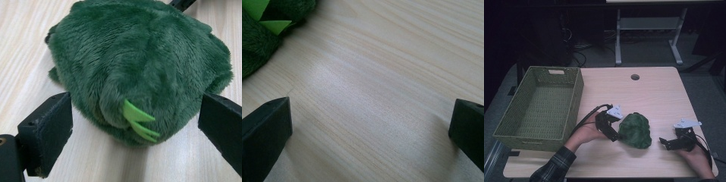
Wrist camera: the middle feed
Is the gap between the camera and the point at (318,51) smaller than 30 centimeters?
Yep

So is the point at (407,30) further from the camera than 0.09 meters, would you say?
Yep

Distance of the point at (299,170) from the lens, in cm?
8.6 centimeters

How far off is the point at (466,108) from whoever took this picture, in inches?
3.0 inches

